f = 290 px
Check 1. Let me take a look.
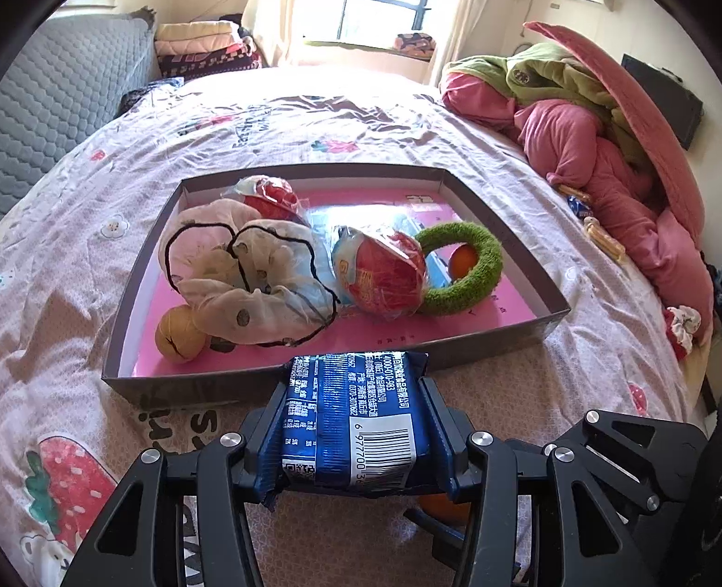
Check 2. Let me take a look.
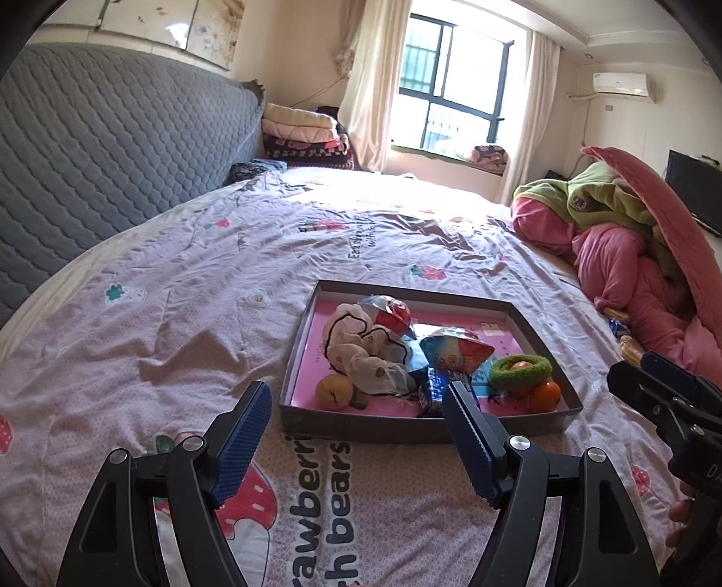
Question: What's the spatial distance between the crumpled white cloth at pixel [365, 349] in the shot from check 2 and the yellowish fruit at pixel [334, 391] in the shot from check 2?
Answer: About 5.0 cm.

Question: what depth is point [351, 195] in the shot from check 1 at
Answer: About 28.5 cm.

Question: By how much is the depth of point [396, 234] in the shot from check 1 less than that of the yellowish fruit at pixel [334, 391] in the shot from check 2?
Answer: 6.9 cm.

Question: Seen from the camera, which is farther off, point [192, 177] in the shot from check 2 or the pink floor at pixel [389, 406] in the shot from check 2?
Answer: Point [192, 177] in the shot from check 2.

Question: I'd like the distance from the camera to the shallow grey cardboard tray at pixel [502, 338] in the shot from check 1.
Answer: About 15.7 cm.

